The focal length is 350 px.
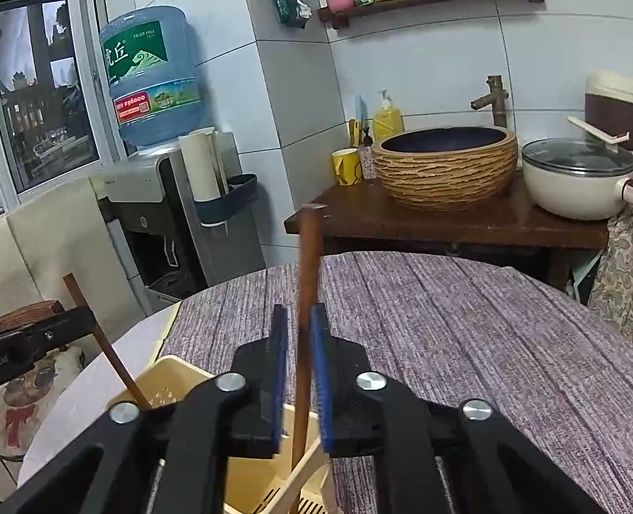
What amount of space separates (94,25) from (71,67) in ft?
0.528

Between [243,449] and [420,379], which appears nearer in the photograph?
[243,449]

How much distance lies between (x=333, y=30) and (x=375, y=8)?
0.207m

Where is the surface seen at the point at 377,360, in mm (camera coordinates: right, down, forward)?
(74, 126, 403)

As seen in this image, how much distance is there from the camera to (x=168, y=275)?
1068mm

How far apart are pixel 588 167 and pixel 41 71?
4.785 feet

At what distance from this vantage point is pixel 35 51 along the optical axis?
665 mm

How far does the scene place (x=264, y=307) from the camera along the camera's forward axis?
552mm

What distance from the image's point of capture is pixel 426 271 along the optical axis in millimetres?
555

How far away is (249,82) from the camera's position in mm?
820

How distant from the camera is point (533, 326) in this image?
0.381 metres

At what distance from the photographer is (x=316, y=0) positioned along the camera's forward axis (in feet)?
3.103

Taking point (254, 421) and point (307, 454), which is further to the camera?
point (307, 454)

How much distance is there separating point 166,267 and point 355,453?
1053 millimetres

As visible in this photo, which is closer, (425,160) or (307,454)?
(307,454)

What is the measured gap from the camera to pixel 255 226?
106.2cm

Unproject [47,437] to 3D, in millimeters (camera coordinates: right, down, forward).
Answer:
(-361, 262, 319)
